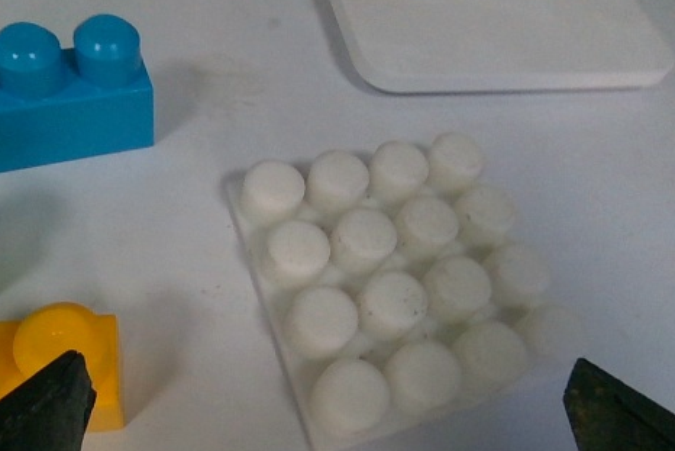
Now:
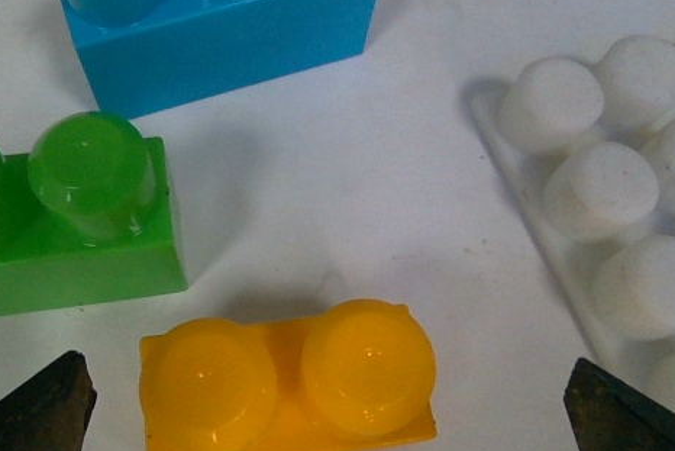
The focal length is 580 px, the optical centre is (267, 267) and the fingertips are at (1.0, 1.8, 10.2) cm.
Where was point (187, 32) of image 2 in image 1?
[3, 120]
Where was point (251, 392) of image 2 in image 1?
out of view
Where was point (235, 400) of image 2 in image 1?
out of view
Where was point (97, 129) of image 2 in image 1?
out of view
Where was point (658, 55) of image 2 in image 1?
[347, 164]
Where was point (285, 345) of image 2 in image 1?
[9, 331]
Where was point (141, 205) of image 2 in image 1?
out of view
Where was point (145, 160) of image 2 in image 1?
out of view
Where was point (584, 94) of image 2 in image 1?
[289, 187]
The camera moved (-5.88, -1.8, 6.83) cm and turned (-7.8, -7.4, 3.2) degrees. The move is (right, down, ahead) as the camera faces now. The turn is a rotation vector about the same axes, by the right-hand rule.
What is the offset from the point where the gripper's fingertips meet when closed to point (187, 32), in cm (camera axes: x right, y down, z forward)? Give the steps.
Match in image 1: (3, 120)
Lens distortion: small
Corrected for the turn = (3, 120) rotated by (7.8, 7.4, -3.2) degrees = (70, 55)
Shift in x = 70 - 187 = -117 px
Pixels from centre = 70 - 267 = -197 px
Depth = (focal length × move right - pixels from centre × move ahead) / shift = (580 × (-5.88) - (-197) × 6.83) / (-117) = (-3410.4 - (-1345.51)) / (-117) = -2064.89 / (-117) = 17.6 cm
Right of the camera = (x - centre x) × depth / focal length = (187 - 267) × 17.6 / 580 = -2.4 cm
Down from the camera = (y - centre y) × depth / focal length = (32 - 267) × 17.6 / 580 = -7.1 cm
Offset = (right, down, depth) - fingertips = (-2.4, -7.1, 17.6) - (1.0, 1.8, 10.2) = (-3.4, -8.9, 7.4) cm
Between the fingers? no
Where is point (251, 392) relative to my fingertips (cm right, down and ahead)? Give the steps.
Match in image 1: out of view, so can't triangulate
Depth by eye ≈ 10.7 cm
Right of the camera = (x - centre x) × depth / focal length = (251 - 267) × 10.7 / 580 = -0.3 cm
Down from the camera = (y - centre y) × depth / focal length = (392 - 267) × 10.7 / 580 = 2.3 cm
Offset = (right, down, depth) - fingertips = (-0.3, 2.3, 10.7) - (1.0, 1.8, 10.2) = (-1.3, 0.5, 0.5) cm
Between the fingers? yes
